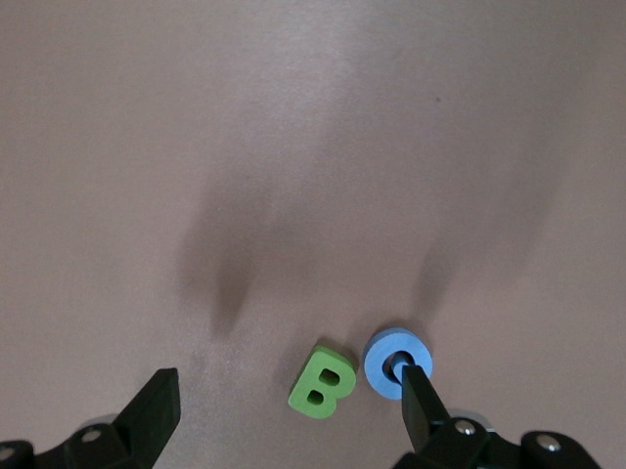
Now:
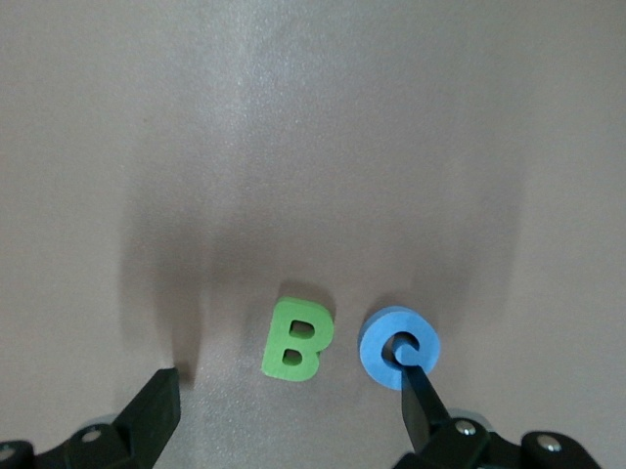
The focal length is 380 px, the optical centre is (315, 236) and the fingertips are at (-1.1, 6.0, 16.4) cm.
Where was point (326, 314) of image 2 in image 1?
[351, 368]
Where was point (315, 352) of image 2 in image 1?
[335, 398]
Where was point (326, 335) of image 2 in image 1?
[348, 386]
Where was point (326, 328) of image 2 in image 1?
[349, 381]
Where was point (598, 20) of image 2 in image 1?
out of view
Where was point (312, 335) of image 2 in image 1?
[336, 384]
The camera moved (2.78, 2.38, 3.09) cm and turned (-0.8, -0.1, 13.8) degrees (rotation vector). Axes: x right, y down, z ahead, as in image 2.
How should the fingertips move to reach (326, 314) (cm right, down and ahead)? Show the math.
Same point in image 1: (351, 368)
Lens distortion: small
With the camera's turn undone = (351, 368) rotated by (0.8, 0.1, -13.8) degrees = (381, 350)
Shift in x = 381 - 326 = 55 px
Pixels from centre = 381 - 315 = 66 px
Depth = (focal length * move right - pixels from centre * move ahead) / shift = (380 * 2.78 - 66 * 3.09) / 55 = (1056.4 - 203.94) / 55 = 852.46 / 55 = 15.5 cm
Right of the camera = (x - centre x) * depth / focal length = (326 - 315) * 15.5 / 380 = 0.4 cm
Down from the camera = (y - centre y) * depth / focal length = (314 - 236) * 15.5 / 380 = 3.2 cm
Offset = (right, down, depth) - fingertips = (0.4, 3.2, 15.5) - (-1.1, 6.0, 16.4) = (1.5, -2.8, -0.9) cm
Would closing now pinch that exact spot? no
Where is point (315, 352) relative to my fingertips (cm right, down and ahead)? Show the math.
Same point in image 1: (335, 398)
Lens distortion: small
With the camera's turn undone = (335, 398) rotated by (0.8, 0.1, -13.8) degrees = (373, 382)
Shift in x = 373 - 315 = 58 px
Pixels from centre = 373 - 315 = 58 px
Depth = (focal length * move right - pixels from centre * move ahead) / shift = (380 * 2.78 - 58 * 3.09) / 58 = (1056.4 - 179.22) / 58 = 877.18 / 58 = 15.1 cm
Right of the camera = (x - centre x) * depth / focal length = (315 - 315) * 15.1 / 380 = 0.0 cm
Down from the camera = (y - centre y) * depth / focal length = (352 - 236) * 15.1 / 380 = 4.6 cm
Offset = (right, down, depth) - fingertips = (0.0, 4.6, 15.1) - (-1.1, 6.0, 16.4) = (1.1, -1.4, -1.3) cm
Would closing now pinch that exact spot? maybe
